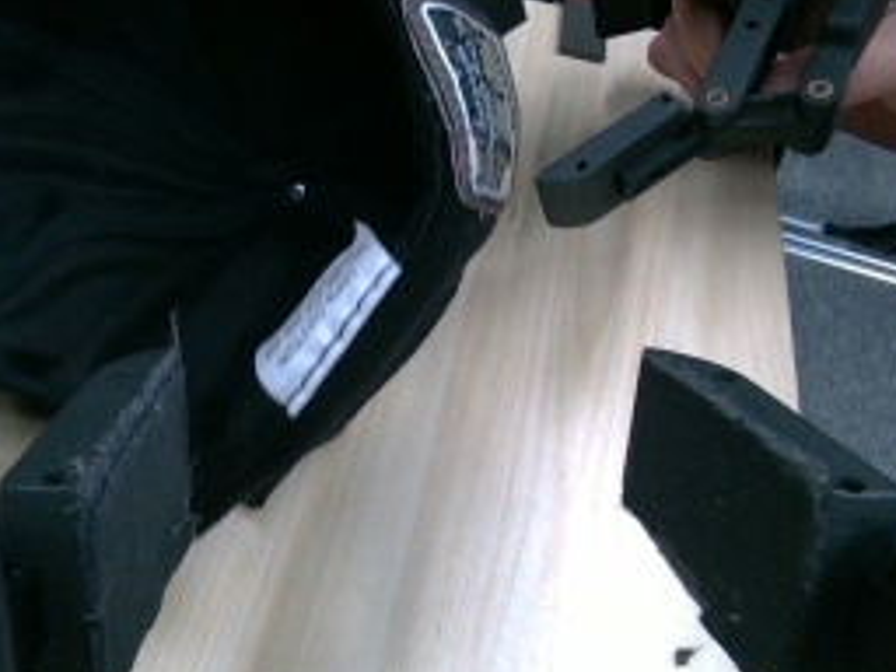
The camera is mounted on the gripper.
Input: Give an estimate of the overall length of the white tag near (299, 355). Answer in inches. Answer in JSON.
Output: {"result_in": 1.2}
Input: Estimate depth: the white tag near (299, 355). Answer in inches. Answer in JSON.
Output: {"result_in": 4.8}
